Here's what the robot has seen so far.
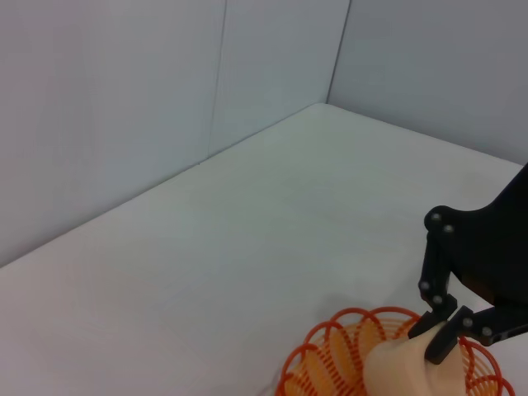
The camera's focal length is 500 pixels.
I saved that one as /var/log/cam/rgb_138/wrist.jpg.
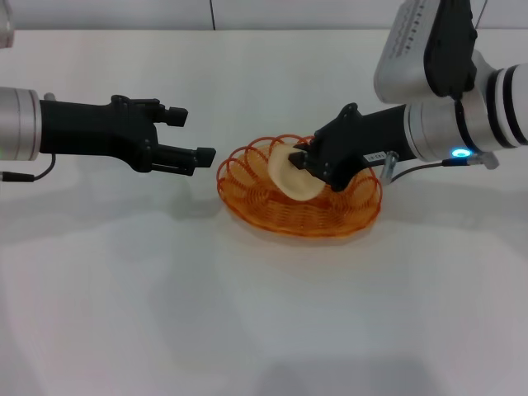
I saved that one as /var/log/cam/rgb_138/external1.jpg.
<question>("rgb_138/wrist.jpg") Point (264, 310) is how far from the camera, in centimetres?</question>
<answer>Approx. 42.1 centimetres</answer>
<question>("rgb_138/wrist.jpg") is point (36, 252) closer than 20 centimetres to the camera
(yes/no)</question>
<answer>No</answer>
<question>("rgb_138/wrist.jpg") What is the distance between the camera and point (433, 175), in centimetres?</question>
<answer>Approx. 72.0 centimetres</answer>
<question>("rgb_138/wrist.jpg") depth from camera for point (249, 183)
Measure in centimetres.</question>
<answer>Approx. 61.1 centimetres</answer>
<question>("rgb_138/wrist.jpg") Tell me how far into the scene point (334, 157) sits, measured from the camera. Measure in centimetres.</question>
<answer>Approx. 71.9 centimetres</answer>
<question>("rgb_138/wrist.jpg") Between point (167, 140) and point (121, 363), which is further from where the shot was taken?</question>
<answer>Point (167, 140)</answer>
